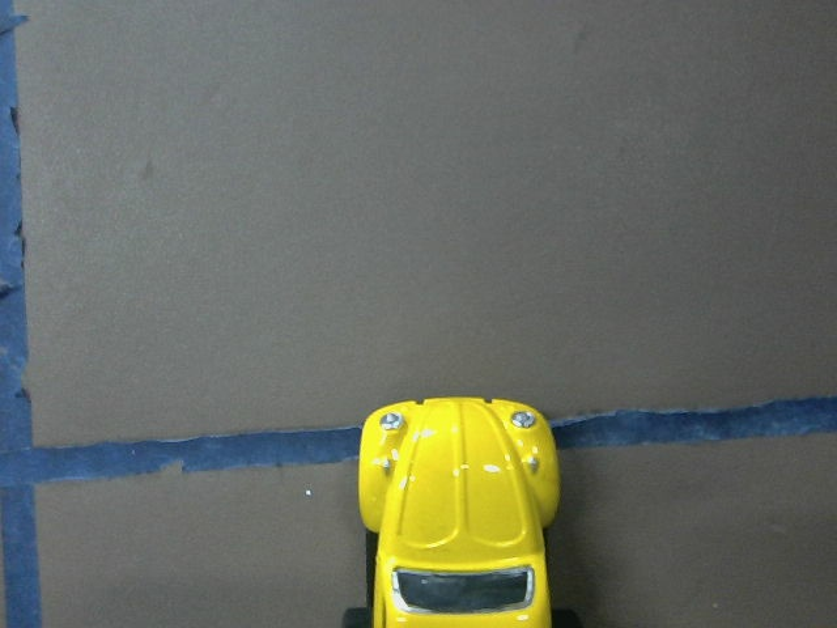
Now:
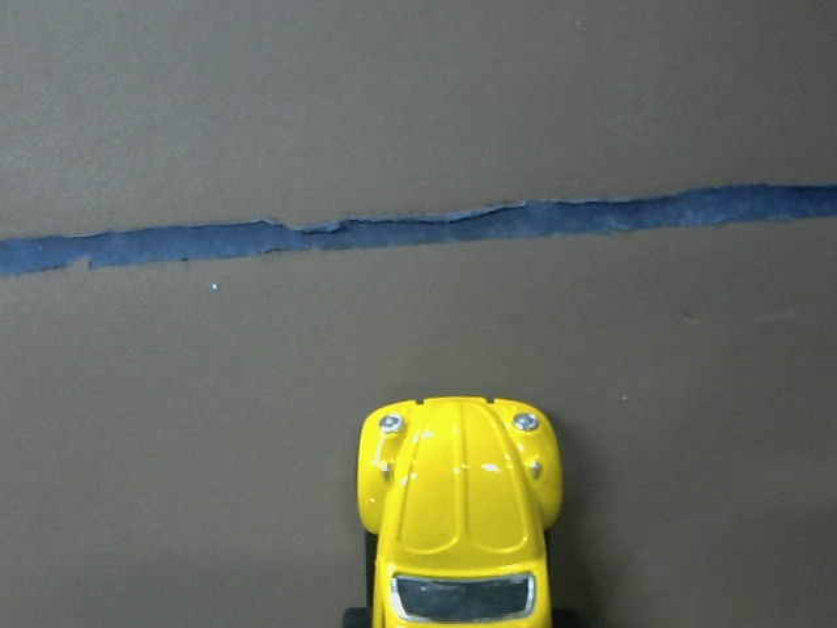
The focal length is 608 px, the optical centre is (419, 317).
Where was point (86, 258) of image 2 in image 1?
[180, 462]
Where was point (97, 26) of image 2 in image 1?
[192, 233]
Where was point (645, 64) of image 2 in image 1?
[730, 278]
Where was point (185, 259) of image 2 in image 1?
[279, 465]
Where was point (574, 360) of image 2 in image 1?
[668, 568]
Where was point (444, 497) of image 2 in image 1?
moved
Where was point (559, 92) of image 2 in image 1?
[647, 304]
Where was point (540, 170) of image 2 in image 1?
[631, 380]
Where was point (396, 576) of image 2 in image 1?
moved
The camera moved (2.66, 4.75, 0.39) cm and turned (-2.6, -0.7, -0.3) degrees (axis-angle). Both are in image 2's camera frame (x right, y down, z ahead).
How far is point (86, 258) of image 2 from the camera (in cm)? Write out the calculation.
Match in image 1: (180, 462)
Lens distortion: small
With the camera's turn undone = (180, 462) rotated by (2.6, 0.7, 0.3) degrees = (190, 431)
Disparity in y = 431 - 258 = 173 px
Pixels from centre = 431 - 317 = 114 px
Depth = (focal length × move down - pixels from centre × move ahead) / disparity = (608 × 4.75 - 114 × 0.39) / 173 = (2888 - 44.46) / 173 = 2843.54 / 173 = 16.4 cm
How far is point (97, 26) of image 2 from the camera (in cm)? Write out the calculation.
Match in image 1: (192, 233)
Lens distortion: small
With the camera's turn undone = (192, 233) rotated by (2.6, 0.7, 0.3) degrees = (199, 204)
Disparity in y = 204 - 26 = 178 px
Pixels from centre = 204 - 317 = -113 px
Depth = (focal length × move down - pixels from centre × move ahead) / disparity = (608 × 4.75 - (-113) × 0.39) / 178 = (2888 - (-44.07)) / 178 = 2932.07 / 178 = 16.5 cm
